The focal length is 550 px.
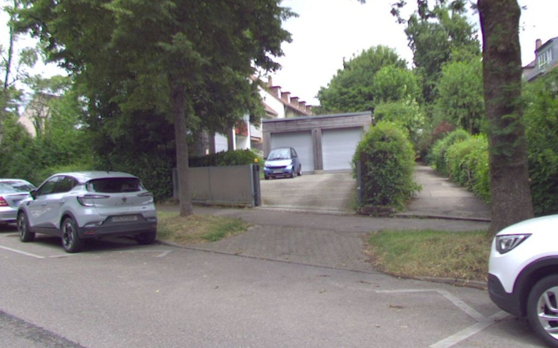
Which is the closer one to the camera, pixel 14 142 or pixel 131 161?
pixel 131 161

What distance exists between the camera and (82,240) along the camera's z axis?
34.9 ft

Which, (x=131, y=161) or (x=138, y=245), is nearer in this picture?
(x=138, y=245)

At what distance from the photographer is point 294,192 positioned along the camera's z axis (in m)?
21.5

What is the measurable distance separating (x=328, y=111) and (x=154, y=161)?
1913cm

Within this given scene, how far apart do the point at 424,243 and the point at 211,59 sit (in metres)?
5.51

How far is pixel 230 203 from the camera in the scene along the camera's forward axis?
1854 centimetres

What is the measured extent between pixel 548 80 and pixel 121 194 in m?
41.9

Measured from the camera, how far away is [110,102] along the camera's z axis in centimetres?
1927

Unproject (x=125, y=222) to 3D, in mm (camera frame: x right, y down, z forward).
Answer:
(-3047, 939, 11180)

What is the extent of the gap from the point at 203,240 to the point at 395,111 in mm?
21607

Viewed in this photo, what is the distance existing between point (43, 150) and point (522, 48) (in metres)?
29.8

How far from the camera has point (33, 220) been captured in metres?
12.4

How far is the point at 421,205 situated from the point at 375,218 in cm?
218

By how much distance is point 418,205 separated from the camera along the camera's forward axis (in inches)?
608

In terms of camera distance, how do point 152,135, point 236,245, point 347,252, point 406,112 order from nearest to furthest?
point 347,252 < point 236,245 < point 152,135 < point 406,112

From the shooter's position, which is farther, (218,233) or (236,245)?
(218,233)

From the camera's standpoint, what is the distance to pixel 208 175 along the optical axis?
759 inches

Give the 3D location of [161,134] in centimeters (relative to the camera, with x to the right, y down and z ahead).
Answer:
(-444, -147, 2114)

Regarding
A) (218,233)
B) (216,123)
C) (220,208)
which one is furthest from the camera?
(216,123)

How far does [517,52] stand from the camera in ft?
24.3

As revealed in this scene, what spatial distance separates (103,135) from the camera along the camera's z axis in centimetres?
2186

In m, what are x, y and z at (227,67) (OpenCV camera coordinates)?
(-1.20, -2.47, 13.12)
